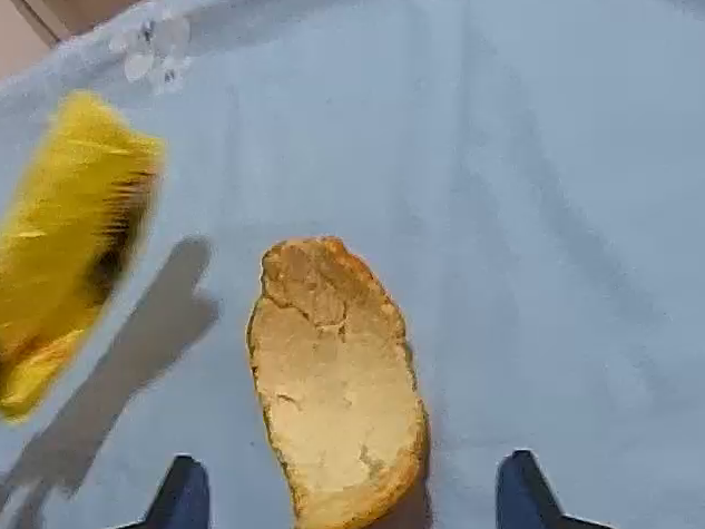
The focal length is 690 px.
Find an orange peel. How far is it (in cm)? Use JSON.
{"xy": [340, 387], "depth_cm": 15.2}
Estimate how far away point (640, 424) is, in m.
0.128
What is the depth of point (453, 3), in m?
0.226
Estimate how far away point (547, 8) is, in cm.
20.4
